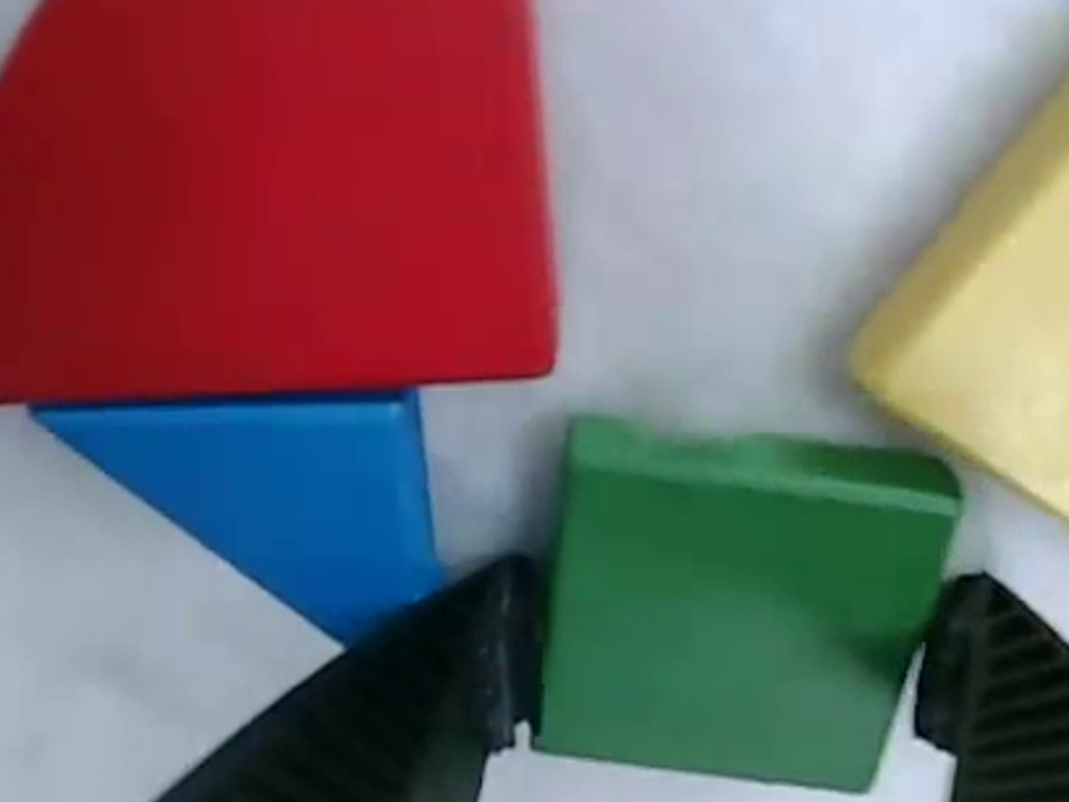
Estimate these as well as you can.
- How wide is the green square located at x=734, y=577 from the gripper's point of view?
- 3.9 cm
